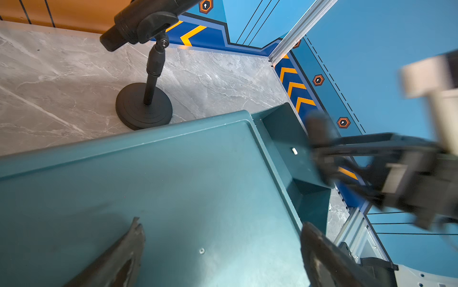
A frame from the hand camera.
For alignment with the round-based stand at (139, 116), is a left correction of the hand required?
Yes
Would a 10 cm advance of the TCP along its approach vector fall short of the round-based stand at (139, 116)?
Yes
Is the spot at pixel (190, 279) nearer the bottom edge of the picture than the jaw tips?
Yes
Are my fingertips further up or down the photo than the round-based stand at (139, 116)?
Down
